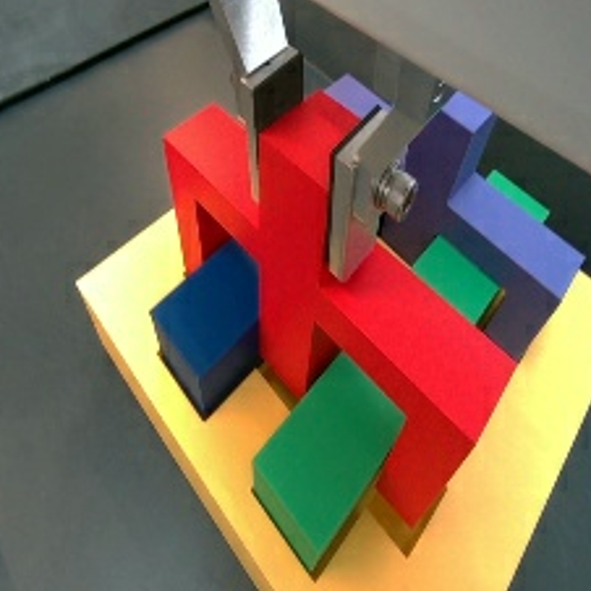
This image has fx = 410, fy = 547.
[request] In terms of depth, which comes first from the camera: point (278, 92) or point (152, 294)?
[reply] Going with point (278, 92).
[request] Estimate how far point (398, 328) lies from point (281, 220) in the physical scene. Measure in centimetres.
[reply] Somewhere around 4.9cm.
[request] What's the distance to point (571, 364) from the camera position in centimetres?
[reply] Close to 22.3cm.
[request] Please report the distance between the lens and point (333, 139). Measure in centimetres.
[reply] The depth is 13.2cm.
